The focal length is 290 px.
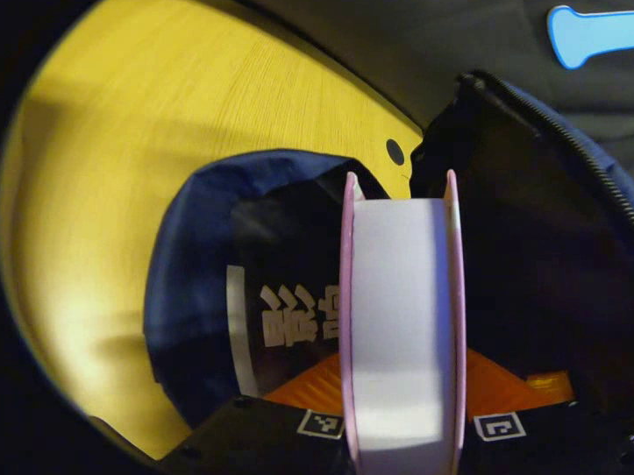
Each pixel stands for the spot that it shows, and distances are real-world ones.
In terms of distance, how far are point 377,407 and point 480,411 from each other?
3.4cm

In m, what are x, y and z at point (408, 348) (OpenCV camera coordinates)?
(0.025, 0.038, 0.075)

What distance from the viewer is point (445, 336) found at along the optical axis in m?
0.072

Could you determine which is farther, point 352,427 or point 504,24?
point 504,24

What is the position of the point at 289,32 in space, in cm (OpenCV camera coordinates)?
(-7.4, -32.9, 30.9)

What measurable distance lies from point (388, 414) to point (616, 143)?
584 millimetres

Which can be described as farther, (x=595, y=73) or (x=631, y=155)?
(x=631, y=155)

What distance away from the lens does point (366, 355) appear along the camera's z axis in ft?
0.257

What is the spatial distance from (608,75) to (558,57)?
8.7 cm

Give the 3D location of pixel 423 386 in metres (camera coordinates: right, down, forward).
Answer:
(0.028, 0.053, 0.070)

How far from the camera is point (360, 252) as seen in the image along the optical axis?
0.287 feet

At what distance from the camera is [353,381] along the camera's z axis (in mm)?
77

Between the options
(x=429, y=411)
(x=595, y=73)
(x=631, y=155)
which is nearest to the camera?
(x=429, y=411)

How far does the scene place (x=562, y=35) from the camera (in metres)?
0.144

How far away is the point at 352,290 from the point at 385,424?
52mm

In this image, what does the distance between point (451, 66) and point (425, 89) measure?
0.066 metres

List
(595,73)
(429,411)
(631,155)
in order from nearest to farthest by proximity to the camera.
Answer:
(429,411) < (595,73) < (631,155)

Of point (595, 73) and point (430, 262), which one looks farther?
point (595, 73)

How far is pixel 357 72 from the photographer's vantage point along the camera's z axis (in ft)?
1.201

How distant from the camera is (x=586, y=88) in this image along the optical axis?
19.7 cm

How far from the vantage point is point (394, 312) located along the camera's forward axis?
79 mm

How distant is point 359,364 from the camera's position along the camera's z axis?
7.8 centimetres

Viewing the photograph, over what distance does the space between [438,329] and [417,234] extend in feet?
0.113
